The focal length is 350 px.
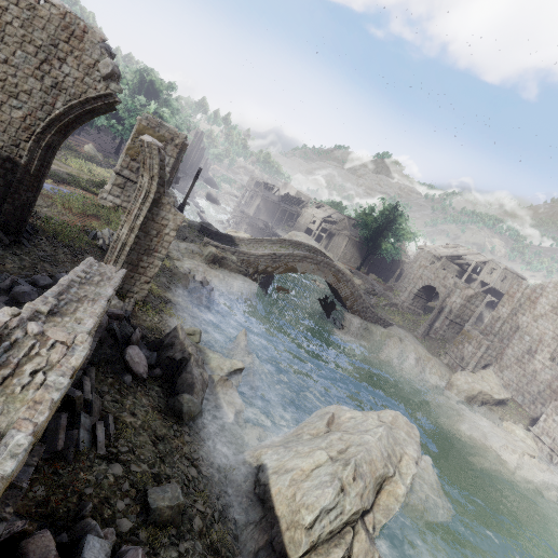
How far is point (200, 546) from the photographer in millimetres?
6694

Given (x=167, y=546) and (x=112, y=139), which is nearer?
(x=167, y=546)

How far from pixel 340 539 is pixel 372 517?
73.7 inches

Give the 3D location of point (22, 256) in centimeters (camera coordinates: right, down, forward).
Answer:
(-790, -75, 1121)

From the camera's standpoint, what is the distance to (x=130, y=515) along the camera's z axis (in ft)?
20.7

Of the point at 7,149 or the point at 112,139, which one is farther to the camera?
the point at 112,139

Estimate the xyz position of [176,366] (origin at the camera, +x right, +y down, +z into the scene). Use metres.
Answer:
(-3.12, 2.64, 11.12)

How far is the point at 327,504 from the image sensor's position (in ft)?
24.7

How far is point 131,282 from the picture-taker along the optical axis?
13.2 meters

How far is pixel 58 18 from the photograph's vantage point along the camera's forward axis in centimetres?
946

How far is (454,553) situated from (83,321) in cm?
1479

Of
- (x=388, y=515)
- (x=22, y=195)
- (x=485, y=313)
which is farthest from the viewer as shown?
(x=485, y=313)

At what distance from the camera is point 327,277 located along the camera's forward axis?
29.7 meters

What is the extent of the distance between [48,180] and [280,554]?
2043 centimetres

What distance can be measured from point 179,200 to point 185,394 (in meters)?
39.3

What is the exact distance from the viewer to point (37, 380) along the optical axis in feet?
9.62

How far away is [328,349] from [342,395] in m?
5.54

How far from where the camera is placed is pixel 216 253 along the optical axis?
2425 centimetres

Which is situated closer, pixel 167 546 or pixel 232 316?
pixel 167 546

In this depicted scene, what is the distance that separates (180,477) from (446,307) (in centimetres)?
3251

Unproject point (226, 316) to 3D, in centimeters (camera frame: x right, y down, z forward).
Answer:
(-299, 211, 2048)

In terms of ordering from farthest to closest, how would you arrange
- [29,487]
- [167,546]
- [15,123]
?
[15,123], [167,546], [29,487]

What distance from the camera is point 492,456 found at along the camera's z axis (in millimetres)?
18830
